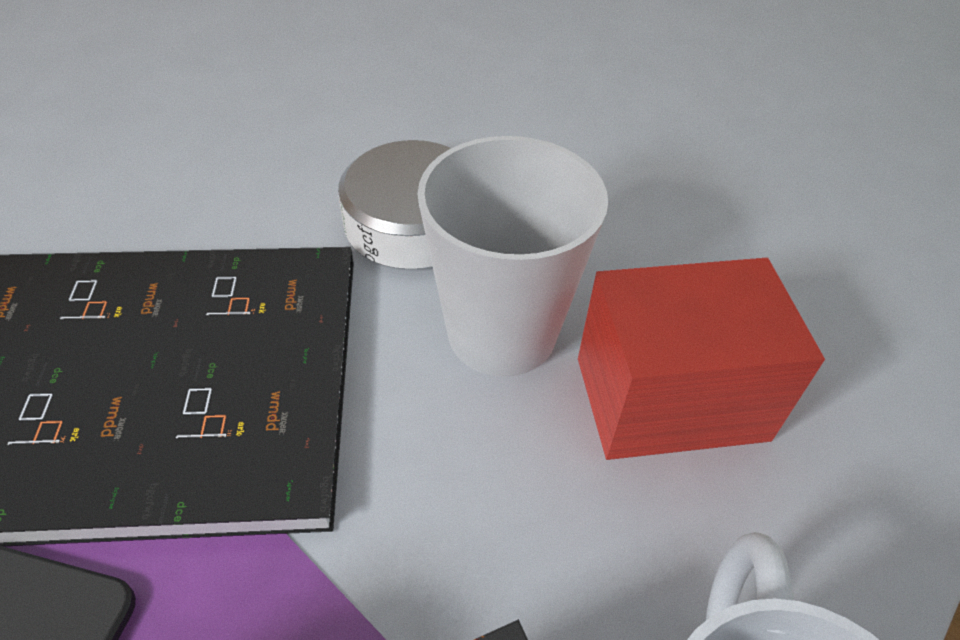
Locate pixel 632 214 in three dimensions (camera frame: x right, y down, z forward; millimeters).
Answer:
(97, -67, 454)

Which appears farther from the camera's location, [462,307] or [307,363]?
[307,363]

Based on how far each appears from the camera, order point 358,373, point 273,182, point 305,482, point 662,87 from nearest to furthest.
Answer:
1. point 305,482
2. point 358,373
3. point 273,182
4. point 662,87

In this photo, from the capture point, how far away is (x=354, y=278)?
16.20 inches

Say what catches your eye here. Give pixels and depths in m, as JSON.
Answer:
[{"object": "block", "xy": [693, 356], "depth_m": 0.297}]

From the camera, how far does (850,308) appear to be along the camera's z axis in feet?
1.333

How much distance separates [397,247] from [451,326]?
2.73 inches

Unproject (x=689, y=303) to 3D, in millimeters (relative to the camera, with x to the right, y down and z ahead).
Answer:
(92, -7, 316)

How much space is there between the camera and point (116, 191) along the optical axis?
17.92 inches

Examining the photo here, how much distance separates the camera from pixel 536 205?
0.360m

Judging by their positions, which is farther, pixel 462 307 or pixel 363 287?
pixel 363 287

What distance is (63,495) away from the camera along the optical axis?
0.997 ft

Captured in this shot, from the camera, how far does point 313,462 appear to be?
317mm

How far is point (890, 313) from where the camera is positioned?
40.5 centimetres

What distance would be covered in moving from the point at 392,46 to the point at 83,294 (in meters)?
0.321

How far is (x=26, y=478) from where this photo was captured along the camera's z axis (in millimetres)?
308

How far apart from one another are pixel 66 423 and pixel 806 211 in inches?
17.17

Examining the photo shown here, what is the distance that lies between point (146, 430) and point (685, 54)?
48.9 cm
